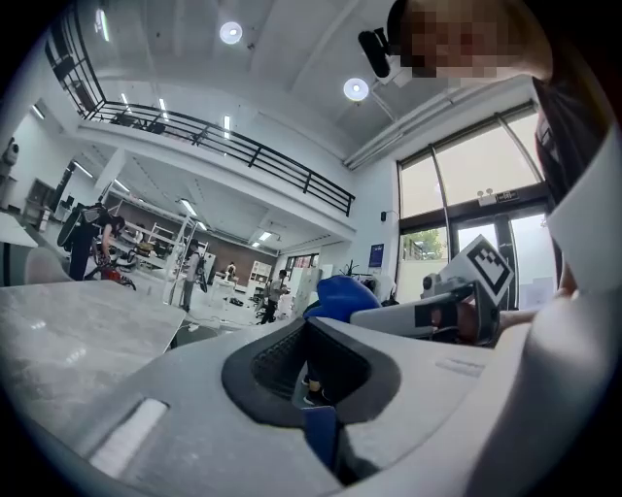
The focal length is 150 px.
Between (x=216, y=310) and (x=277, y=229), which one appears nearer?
(x=216, y=310)

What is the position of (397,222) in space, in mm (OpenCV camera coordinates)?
(1853, -483, 2759)

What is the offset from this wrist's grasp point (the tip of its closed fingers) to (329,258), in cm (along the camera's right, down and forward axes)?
(61.8, 31.0, 400.3)

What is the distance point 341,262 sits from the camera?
3.592 m

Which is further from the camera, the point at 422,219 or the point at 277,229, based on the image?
the point at 277,229

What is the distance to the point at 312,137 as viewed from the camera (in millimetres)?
3580

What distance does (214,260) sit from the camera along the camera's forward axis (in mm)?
6206

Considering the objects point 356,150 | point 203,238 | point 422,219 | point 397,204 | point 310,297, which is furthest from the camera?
point 203,238

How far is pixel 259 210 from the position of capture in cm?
358.6

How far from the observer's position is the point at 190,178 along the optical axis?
8.456ft

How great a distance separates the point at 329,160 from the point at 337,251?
269.1 cm

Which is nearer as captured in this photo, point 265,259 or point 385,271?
point 385,271

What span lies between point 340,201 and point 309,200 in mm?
1236

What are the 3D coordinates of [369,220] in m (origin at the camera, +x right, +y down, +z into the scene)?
(1.431, -0.583, 3.216)

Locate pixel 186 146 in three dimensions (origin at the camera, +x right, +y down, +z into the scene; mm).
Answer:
(-2193, -1807, 1873)

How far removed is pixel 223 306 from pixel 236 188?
368.6cm

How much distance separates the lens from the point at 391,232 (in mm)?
2627

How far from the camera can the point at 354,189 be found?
410.9 centimetres

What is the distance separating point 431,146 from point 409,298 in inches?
136.31

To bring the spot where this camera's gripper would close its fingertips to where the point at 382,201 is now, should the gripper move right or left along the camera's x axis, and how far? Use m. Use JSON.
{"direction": "right", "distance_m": 1.691}

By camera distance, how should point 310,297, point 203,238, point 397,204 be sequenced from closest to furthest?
point 397,204, point 310,297, point 203,238

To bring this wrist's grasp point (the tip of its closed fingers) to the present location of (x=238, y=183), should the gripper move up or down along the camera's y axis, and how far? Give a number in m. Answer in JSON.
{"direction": "up", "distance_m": 1.174}

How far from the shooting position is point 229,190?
2.467 metres

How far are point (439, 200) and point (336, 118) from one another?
11.643 ft

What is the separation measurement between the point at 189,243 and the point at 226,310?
2.448m

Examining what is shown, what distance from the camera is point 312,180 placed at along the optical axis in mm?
3353

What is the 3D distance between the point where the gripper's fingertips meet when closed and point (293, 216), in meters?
2.979
